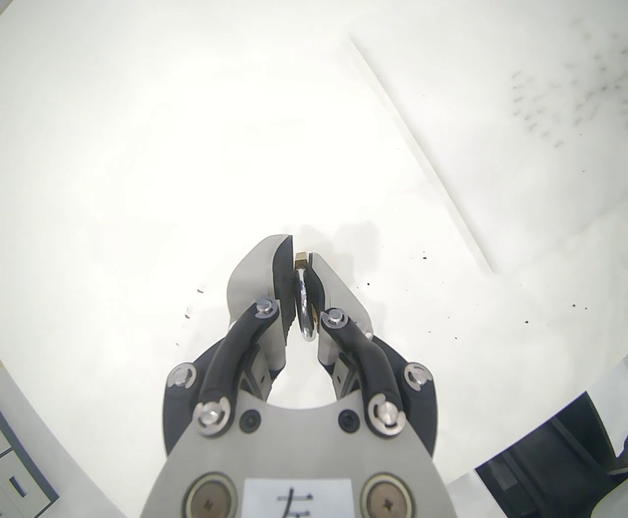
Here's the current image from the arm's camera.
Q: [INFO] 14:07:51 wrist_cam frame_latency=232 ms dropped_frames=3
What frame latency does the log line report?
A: 232 ms
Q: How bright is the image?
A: The image is very bright, with the white areas looking nearly washed out.
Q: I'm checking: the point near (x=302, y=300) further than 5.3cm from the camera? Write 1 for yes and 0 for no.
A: 1
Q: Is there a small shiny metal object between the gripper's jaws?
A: Yes, a small shiny metal object is between the jaws.
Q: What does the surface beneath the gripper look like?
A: It is a broad white tabletop with a few small dark specks on it.
